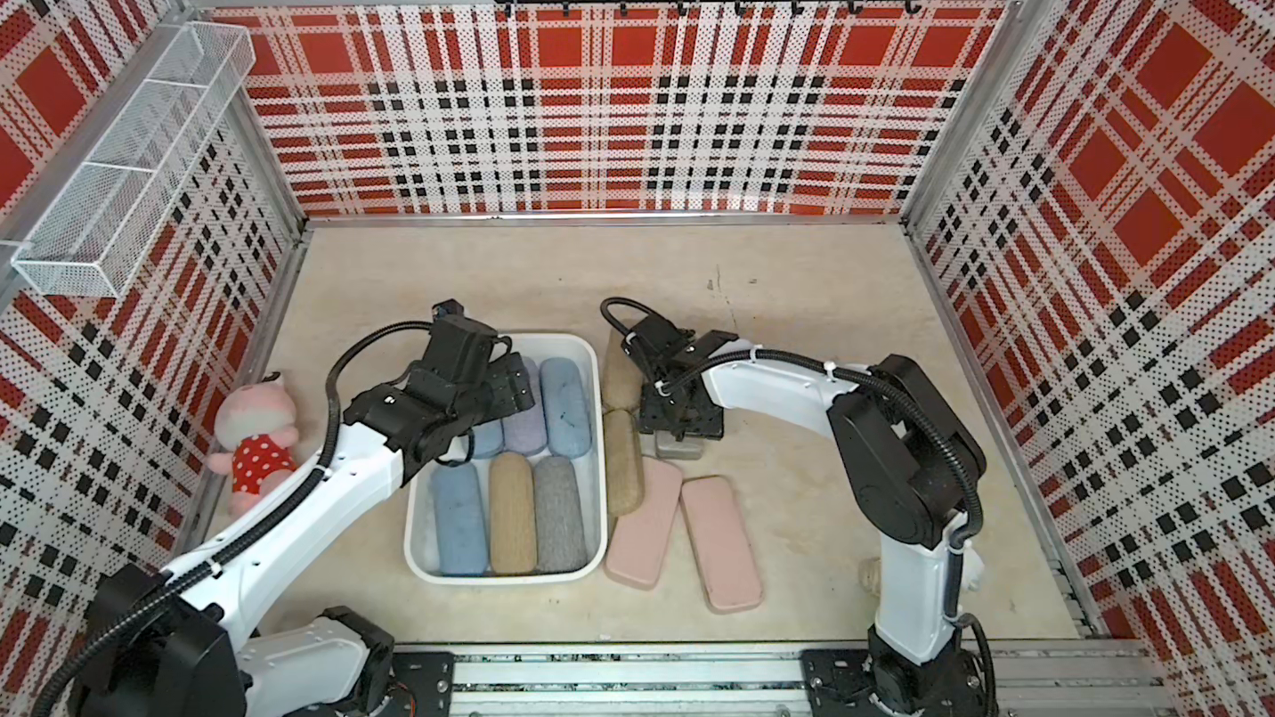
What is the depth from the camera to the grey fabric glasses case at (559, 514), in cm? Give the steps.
Edges: (556, 455), (562, 573)
Physical size ≈ 15.1 cm
Size in the image = √((562 - 556)² + (573 - 455)²) = 118 px
Focal length ≈ 650 px
Depth = focal length · physical size / size in the image = 650 · 15.1 / 118 = 83.2 cm
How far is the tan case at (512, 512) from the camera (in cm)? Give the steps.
Edges: (512, 451), (512, 574)
Physical size ≈ 15.7 cm
Size in the image = 574 - 451 = 123 px
Depth = focal length · physical size / size in the image = 650 · 15.7 / 123 = 83.0 cm
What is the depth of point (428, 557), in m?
0.840
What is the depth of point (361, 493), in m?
0.519
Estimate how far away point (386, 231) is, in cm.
123.9
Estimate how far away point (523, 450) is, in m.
0.908
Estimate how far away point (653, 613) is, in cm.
80.6
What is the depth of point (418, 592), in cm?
82.5
